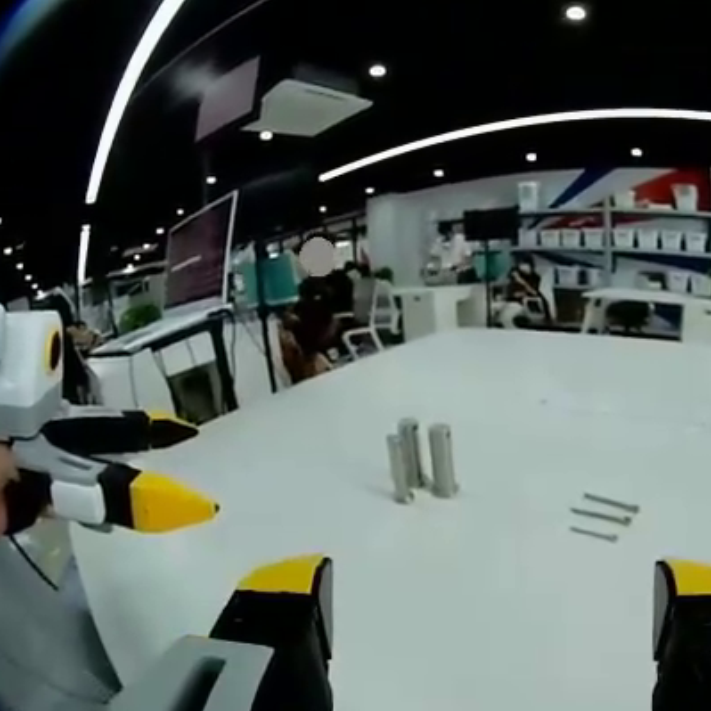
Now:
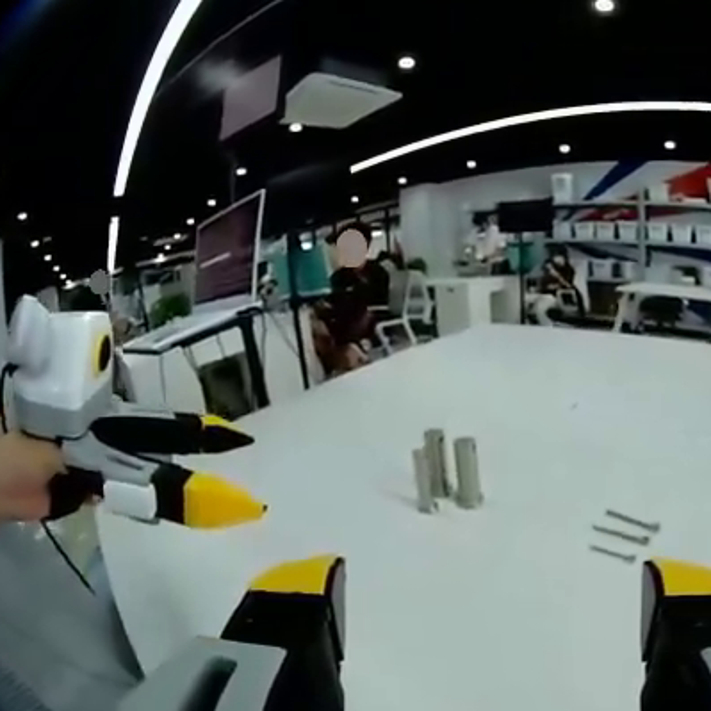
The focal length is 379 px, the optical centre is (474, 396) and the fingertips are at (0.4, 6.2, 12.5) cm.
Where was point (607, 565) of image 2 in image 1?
[588, 546]
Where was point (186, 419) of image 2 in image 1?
[134, 416]
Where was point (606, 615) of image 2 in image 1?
[592, 595]
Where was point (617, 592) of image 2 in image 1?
[598, 572]
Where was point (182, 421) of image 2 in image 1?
[130, 418]
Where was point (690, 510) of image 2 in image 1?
[668, 492]
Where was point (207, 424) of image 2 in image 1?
[154, 419]
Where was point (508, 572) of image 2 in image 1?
[489, 557]
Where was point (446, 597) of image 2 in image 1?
[428, 585]
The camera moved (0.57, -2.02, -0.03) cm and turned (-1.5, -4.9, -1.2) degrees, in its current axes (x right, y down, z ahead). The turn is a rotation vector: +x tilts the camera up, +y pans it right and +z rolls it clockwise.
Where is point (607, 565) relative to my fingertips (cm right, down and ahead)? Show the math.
Match in image 1: (588, 546)
Lens distortion: too large to triangulate
Estimated depth ≈ 25.6 cm
Right of the camera ≈ 10.1 cm
Down from the camera ≈ 12.9 cm
Offset = (right, down, depth) - fingertips = (10.1, 12.9, 25.6) - (0.4, 6.2, 12.5) = (9.7, 6.7, 13.1) cm
Would the fingertips close on that exact spot? no
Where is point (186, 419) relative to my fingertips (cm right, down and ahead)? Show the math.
Match in image 1: (134, 416)
Lens distortion: too large to triangulate
Estimated depth ≈ 21.1 cm
Right of the camera ≈ -20.5 cm
Down from the camera ≈ 1.6 cm
Offset = (right, down, depth) - fingertips = (-20.5, 1.6, 21.1) - (0.4, 6.2, 12.5) = (-20.9, -4.6, 8.6) cm
Would the fingertips close on that exact spot? no
